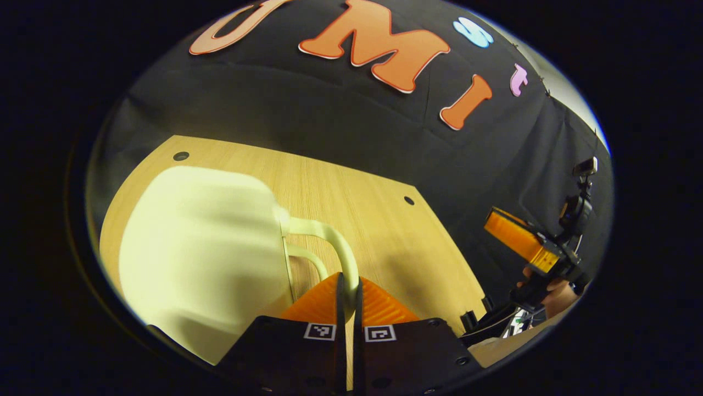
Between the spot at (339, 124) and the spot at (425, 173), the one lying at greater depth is the spot at (425, 173).
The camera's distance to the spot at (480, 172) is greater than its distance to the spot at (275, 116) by 14.8 cm.
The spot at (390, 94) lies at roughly 49.4 cm from the camera.
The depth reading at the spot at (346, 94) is 48.6 cm.
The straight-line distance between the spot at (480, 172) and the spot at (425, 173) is 27.5 cm.
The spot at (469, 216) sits 77.4 cm from the camera.
